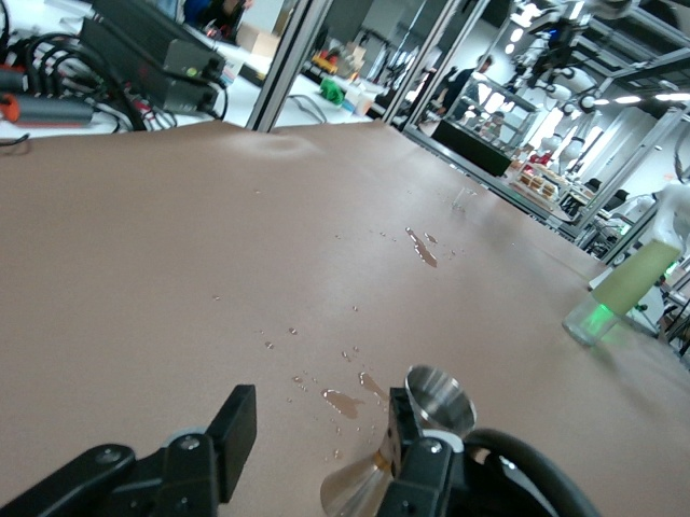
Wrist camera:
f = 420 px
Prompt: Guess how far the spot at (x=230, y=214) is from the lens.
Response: 53.9 cm

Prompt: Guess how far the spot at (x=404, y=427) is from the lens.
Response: 12.8 cm

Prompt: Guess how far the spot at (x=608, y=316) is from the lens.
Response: 79.7 cm

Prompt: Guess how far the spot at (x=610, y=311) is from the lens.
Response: 79.3 cm

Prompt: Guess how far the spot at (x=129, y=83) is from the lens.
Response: 73.4 cm

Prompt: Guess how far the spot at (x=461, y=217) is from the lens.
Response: 118.4 cm

